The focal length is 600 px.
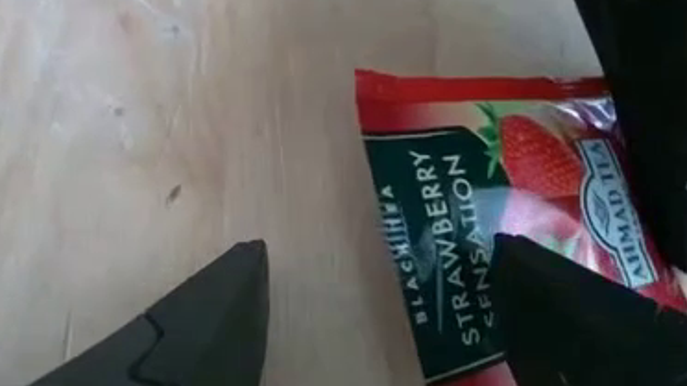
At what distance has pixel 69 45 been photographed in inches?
4.24

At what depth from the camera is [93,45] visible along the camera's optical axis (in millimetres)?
109

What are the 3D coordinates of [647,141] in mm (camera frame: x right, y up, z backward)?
(59, 10, -117)

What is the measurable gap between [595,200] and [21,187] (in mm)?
107

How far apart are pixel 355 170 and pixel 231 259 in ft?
0.108

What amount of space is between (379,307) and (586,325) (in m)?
0.043

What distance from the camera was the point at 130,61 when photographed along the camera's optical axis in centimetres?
11.0

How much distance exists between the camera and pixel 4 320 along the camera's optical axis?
9.3 cm

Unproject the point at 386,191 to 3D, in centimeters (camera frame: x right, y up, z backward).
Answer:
(0.8, 0.1, -10.7)

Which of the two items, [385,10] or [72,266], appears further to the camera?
[385,10]

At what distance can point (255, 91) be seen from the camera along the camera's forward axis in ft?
0.382

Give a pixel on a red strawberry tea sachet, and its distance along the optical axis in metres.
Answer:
(464, 235), 0.109 metres

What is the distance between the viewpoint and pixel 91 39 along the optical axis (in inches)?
4.29

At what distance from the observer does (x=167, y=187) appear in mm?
106

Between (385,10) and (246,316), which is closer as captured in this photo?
(246,316)

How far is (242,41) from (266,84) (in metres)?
0.010

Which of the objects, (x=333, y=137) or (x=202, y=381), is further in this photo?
(x=333, y=137)

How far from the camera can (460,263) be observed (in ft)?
0.355
